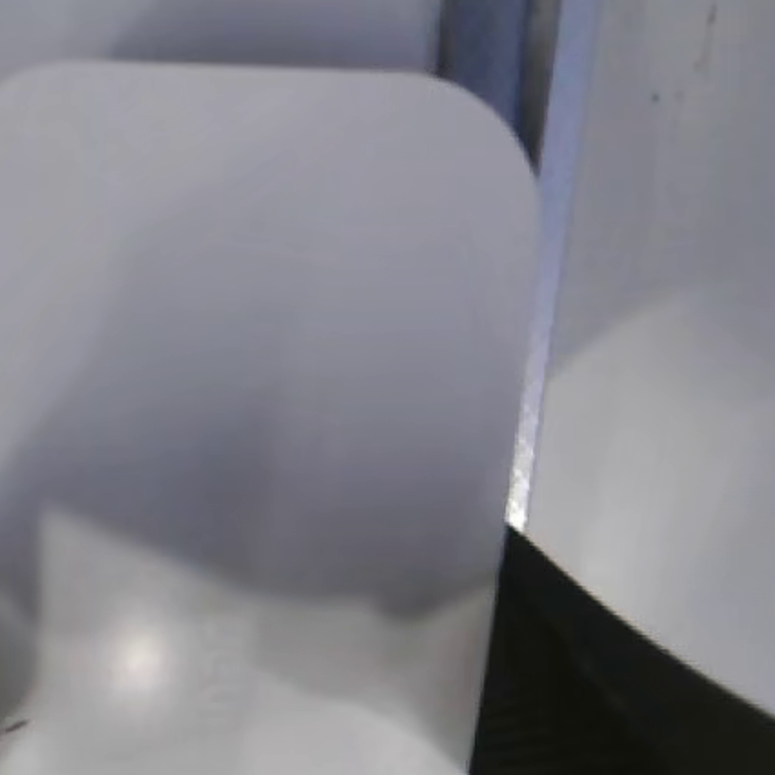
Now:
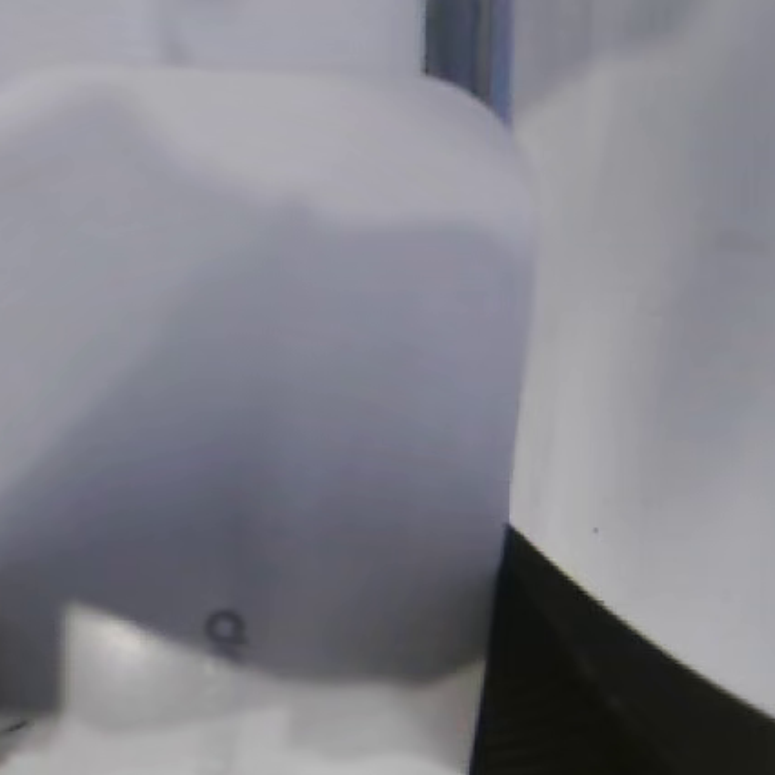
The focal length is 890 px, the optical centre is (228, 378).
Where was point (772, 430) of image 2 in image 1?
out of view
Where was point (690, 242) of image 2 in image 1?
[766, 471]
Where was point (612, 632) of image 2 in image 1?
on the gripper
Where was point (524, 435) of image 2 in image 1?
hidden
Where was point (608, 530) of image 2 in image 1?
out of view
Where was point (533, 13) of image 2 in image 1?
[579, 140]
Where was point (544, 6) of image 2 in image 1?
[597, 130]
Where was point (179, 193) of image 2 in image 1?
out of view
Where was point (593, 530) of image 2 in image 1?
out of view
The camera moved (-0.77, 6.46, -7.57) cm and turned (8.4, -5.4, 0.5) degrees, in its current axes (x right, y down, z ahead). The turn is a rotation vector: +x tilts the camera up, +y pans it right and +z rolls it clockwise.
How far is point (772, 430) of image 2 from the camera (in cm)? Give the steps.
Match in image 1: out of view, so can't triangulate
Depth ≈ 21.3 cm
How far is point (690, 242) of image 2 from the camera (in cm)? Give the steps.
Match in image 1: (766, 471)
Lens distortion: small
Without the rotation = (766, 471) rotated by (-8.4, 5.4, -0.5) degrees = (907, 611)
Disparity in y = 611 − 242 = 369 px
Pixels from centre = 611 − 378 = 233 px
Depth = (focal length × move down − pixels from centre × move ahead) / disparity = (890 × 6.46 − 233 × (-7.57)) / 369 = (5749.4 − (-1763.81)) / 369 = 7513.21 / 369 = 20.4 cm
